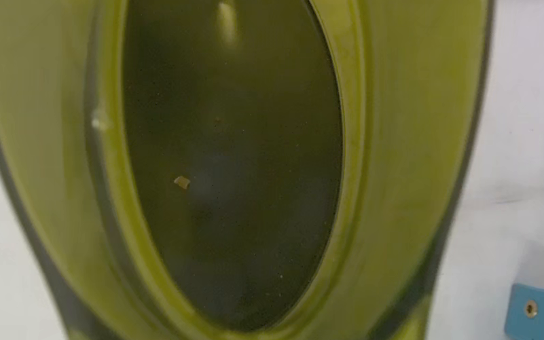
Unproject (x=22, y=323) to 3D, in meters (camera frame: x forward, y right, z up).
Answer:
(0.177, -0.099, -0.056)

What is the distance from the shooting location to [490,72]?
0.221 m

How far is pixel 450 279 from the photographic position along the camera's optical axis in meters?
0.212

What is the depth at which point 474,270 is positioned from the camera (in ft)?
0.704

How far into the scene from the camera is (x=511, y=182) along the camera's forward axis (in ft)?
0.722

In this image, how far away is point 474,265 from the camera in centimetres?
21.5

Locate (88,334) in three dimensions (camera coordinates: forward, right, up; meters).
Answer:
(0.101, -0.041, -0.034)

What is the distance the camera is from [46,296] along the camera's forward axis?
0.586ft

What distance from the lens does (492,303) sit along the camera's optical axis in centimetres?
21.5

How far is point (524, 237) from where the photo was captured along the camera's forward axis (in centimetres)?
22.0

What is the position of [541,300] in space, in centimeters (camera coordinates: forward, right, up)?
(20.4, 10.8, -4.9)

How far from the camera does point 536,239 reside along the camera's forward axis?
221 millimetres
